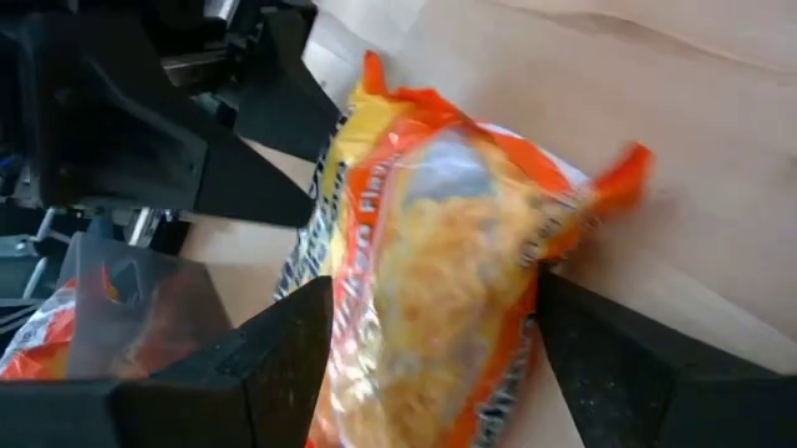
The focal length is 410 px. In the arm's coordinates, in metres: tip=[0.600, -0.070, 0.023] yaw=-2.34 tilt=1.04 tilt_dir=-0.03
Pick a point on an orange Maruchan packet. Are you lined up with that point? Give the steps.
Orange Maruchan packet: pixel (452, 205)
Where the gripper would land, going straight down: (436, 294)
Error right in the picture ≈ 0.013 m
Error up in the picture ≈ 0.020 m
Picture right, in the arm's axes = (cos(yaw), sin(yaw)) = (cos(-2.34), sin(-2.34)) = (-0.696, -0.718)
Picture up, in the arm's axes = (-sin(yaw), cos(yaw)) = (0.718, -0.696)
Move = error right × picture right + error up × picture up = 0.013 × (-0.696, -0.718) + 0.020 × (0.718, -0.696) = (0.005, -0.023) m
New position = tip + move = (0.600, -0.070) + (0.005, -0.023) = (0.605, -0.093) m
Distance to move = √(0.005² + (-0.023)²) = 0.024 m
Lined up (within 0.02 m)? 0.024 ≥ 0.02, so no
